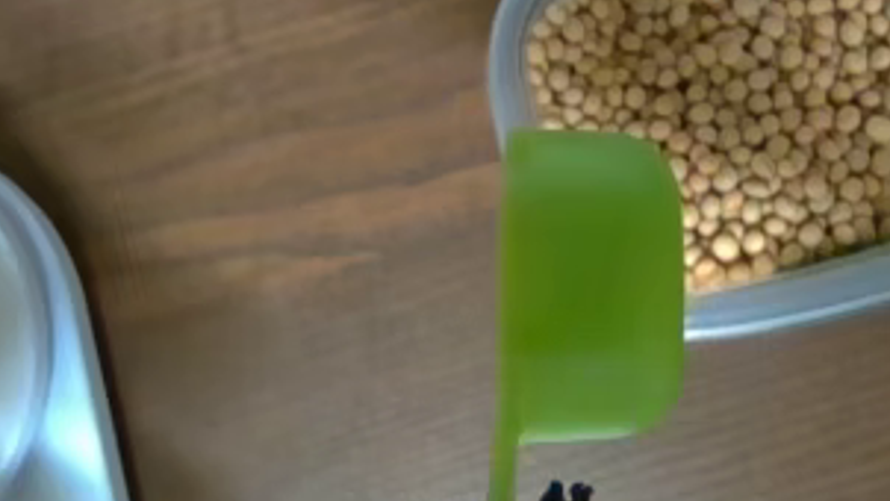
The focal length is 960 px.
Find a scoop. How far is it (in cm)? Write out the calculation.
Pixel: (590, 193)
Edges: (503, 362), (679, 372)
Apparent span = sqrt((679 - 503)^2 + (372 - 362)^2) = 176 px
Physical span: about 2.1 cm
Distance = focal length * physical span / apparent span = 960 * 2.1 / 176 = 11.5 cm
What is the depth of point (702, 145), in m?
0.26
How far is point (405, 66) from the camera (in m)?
0.33
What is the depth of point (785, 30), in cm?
27.3
